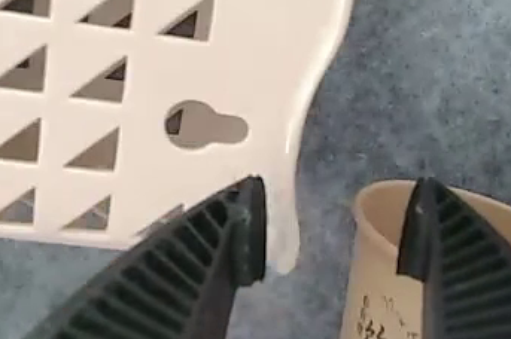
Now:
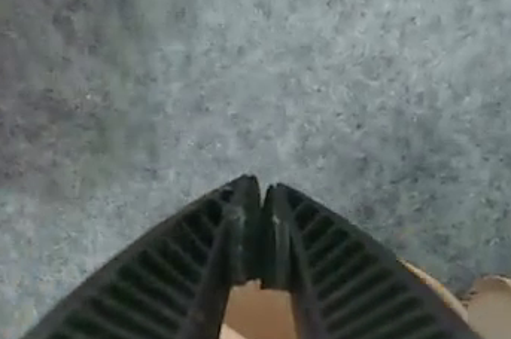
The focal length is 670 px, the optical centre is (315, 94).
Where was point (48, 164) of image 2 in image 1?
hidden
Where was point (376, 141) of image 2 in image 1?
[509, 108]
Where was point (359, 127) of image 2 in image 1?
[496, 92]
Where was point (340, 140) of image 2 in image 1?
[478, 103]
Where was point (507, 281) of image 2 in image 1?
out of view
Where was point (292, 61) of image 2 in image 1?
[443, 28]
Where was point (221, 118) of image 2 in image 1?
[376, 74]
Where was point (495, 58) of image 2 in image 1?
out of view
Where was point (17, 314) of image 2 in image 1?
hidden
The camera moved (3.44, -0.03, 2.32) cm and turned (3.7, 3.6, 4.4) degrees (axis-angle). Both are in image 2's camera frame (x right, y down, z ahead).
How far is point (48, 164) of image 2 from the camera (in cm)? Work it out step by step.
Same point in image 1: hidden, so can't triangulate
Depth by eye ≈ 18.9 cm
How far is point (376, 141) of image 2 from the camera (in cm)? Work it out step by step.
Same point in image 1: (509, 108)
Lens distortion: small
With the camera's turn undone = (509, 108) rotated by (-3.7, -3.6, -4.4) degrees = (467, 138)
Shift in x = 467 − 376 = 91 px
Pixels from centre = 467 − 315 = 152 px
Depth = (focal length × move right − pixels from centre × move ahead) ÷ shift = (670 × 3.44 − 152 × 2.32) ÷ 91 = (2304.8 − 352.64) ÷ 91 = 1952.16 ÷ 91 = 21.5 cm
